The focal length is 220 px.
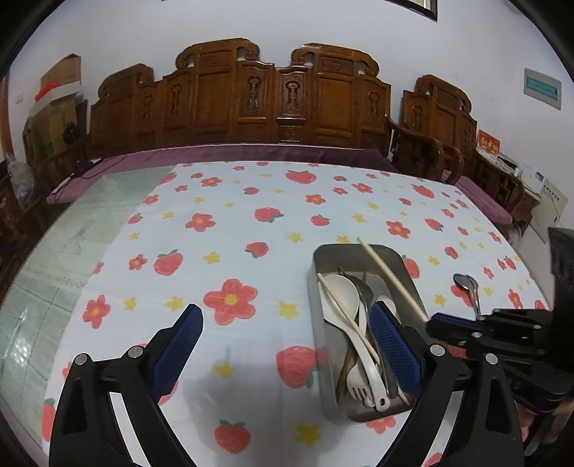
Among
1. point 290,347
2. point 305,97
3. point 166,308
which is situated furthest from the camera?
point 305,97

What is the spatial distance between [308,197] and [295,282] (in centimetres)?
23.3

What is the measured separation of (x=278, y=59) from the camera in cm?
93.6

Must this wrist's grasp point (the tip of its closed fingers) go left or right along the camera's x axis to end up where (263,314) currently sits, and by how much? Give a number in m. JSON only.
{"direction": "left", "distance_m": 0.028}

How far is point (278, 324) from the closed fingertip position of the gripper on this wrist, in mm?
130

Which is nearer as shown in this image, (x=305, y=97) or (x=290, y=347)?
(x=290, y=347)

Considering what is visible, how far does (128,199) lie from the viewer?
0.45 metres

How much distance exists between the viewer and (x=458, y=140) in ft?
3.56

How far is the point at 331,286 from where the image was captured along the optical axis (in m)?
0.26

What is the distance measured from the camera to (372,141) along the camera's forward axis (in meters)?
1.15

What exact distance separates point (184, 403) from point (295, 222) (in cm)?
32.9

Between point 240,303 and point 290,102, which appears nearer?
point 240,303

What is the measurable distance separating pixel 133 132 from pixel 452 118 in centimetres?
217.6

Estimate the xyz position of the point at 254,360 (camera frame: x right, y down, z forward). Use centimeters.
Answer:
(-3.5, 12.4, 21.0)

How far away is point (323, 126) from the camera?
1115mm

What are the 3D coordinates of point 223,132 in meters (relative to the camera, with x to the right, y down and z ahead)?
(-0.365, -0.643, 1.115)

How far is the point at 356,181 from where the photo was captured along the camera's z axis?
557 millimetres

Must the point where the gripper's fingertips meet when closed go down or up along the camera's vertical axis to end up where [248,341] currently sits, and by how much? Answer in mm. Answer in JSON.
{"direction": "down", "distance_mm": 73}

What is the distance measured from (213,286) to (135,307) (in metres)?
0.12

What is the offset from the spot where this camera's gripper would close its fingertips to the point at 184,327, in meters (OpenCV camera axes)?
(-0.047, 0.004, -0.041)

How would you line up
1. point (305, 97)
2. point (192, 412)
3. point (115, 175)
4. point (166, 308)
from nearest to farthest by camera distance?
point (192, 412) < point (166, 308) < point (115, 175) < point (305, 97)

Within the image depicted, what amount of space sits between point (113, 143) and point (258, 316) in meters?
1.64

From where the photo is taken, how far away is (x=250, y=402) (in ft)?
0.57

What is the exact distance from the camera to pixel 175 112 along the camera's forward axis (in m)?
1.04

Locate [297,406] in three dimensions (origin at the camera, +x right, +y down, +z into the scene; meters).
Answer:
(0.010, 0.159, 0.174)

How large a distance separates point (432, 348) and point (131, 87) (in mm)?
1746
